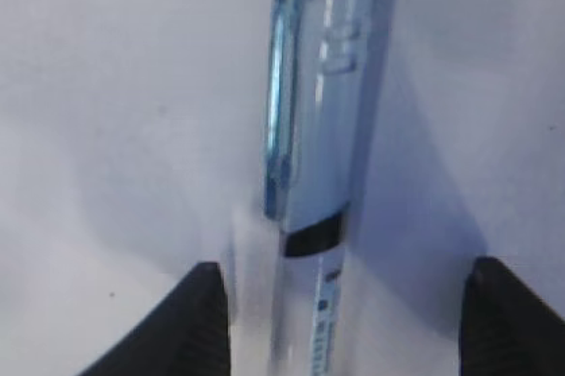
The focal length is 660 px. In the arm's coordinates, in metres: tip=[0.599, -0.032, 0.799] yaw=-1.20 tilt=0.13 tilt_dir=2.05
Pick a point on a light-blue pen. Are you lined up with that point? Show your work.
Light-blue pen: pixel (322, 0)
Spot straight below the gripper: (341, 279)
Error right in the image ≈ -0.003 m
Error up in the image ≈ 0.051 m
Image right, in the arm's axes = (cos(yaw), sin(yaw)) = (cos(-1.20), sin(-1.20)) = (0.362, -0.932)
Image up, in the arm's axes = (-sin(yaw), cos(yaw)) = (0.932, 0.362)
Move = error right × image right + error up × image up = -0.003 × (0.362, -0.932) + 0.051 × (0.932, 0.362) = (0.046, 0.021) m
Target = tip + move = (0.599, -0.032) + (0.046, 0.021) = (0.645, -0.011) m
Distance to move = √(0.046² + 0.021²) = 0.051 m
Lined up (within 0.02 m)? 0.051 ≥ 0.02, so no
